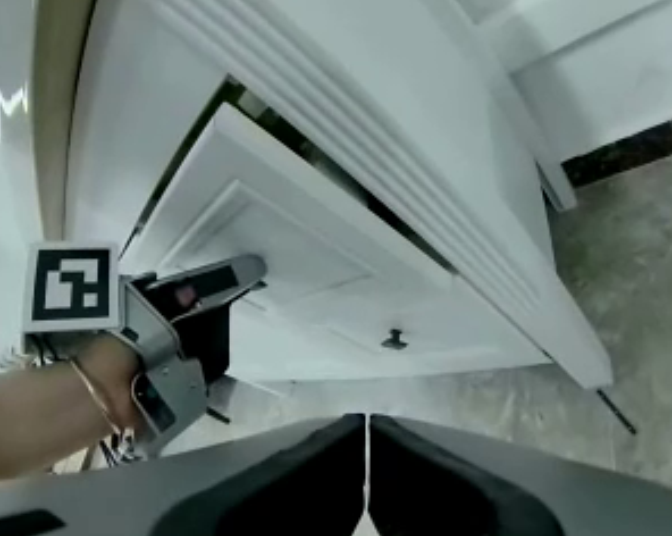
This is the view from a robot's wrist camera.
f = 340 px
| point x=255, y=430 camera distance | 46 in |
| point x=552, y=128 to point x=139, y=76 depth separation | 15 in |
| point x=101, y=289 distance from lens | 8 in |
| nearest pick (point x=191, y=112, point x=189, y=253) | point x=191, y=112 |
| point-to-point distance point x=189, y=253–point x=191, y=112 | 7 in |
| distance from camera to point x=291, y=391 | 43 in |
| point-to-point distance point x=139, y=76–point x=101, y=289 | 5 in |
